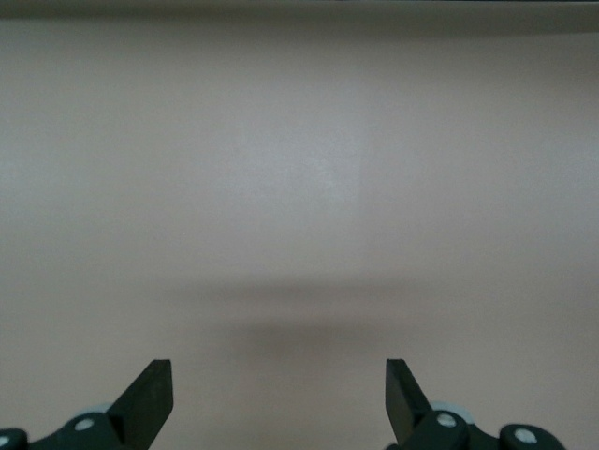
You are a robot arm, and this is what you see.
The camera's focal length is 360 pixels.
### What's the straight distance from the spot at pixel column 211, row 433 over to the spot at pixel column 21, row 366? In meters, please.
0.319 meters

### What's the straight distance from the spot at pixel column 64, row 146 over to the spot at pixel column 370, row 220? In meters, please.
0.485 meters

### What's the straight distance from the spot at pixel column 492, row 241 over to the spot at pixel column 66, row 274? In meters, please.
0.665 meters

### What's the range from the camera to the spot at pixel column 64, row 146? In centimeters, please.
55.4 centimeters

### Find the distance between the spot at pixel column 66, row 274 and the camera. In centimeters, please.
56.4 centimeters

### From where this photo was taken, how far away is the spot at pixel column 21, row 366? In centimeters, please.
57.0 centimeters

